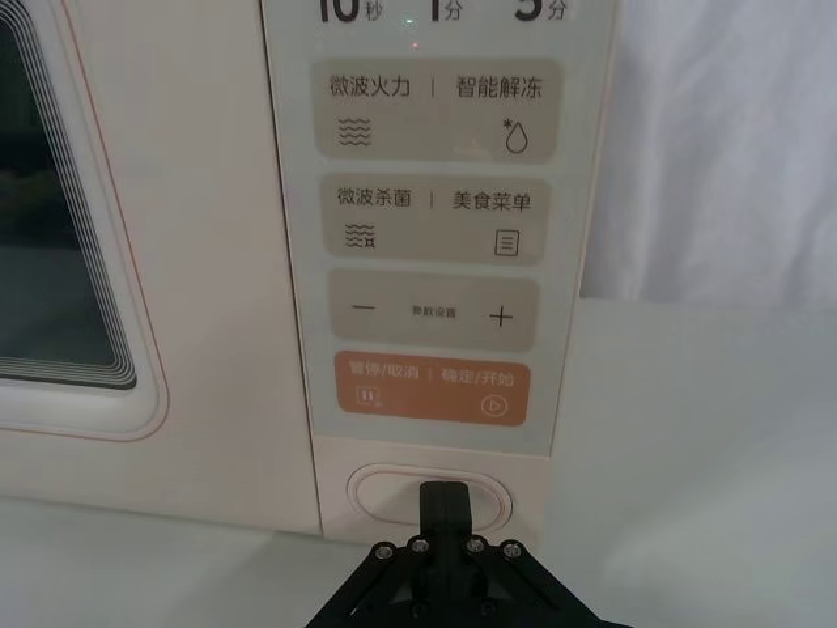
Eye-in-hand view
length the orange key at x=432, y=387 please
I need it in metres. about 0.060 metres
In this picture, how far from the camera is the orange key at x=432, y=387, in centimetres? about 15.8 centimetres
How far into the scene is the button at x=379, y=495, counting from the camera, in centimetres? about 18.3 centimetres
